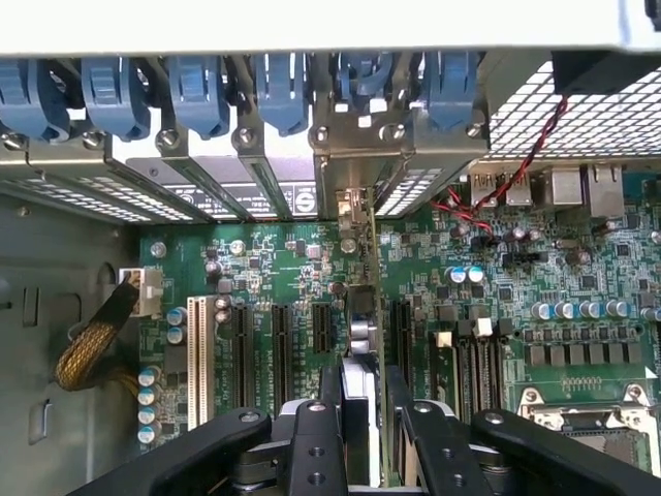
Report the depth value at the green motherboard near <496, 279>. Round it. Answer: 22 cm.
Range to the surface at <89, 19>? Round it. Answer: 6 cm.
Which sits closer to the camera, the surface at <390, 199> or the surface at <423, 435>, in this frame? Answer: The surface at <423, 435>.
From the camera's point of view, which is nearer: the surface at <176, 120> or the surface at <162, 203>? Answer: The surface at <176, 120>.
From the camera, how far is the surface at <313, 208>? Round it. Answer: 19 cm.
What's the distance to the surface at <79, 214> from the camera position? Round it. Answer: 17 cm.
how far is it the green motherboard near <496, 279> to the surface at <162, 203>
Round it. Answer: 17 cm.
